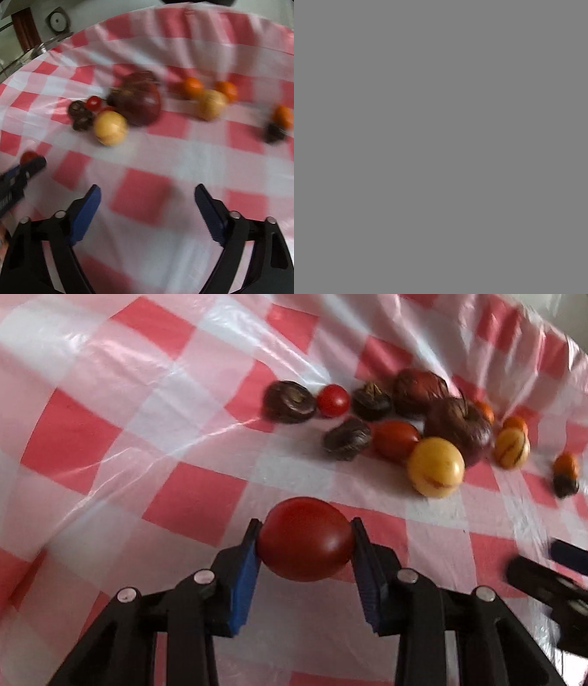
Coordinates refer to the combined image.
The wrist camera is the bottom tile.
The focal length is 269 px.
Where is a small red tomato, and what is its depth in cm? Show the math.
Position in the image: (332, 399)
Endpoints: (330, 384), (337, 417)
Span in the image = √((337 − 330)² + (417 − 384)²) = 34 px
Real span ≈ 3.1 cm
Depth = focal length × real span ÷ span in the image = 269 × 3.1 ÷ 34 = 24.5 cm
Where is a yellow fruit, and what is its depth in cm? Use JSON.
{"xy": [435, 467], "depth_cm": 17.2}
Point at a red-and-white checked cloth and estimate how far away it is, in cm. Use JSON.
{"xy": [90, 391], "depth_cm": 11.2}
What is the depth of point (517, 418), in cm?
25.8
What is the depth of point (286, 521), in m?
0.100
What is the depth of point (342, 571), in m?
0.143
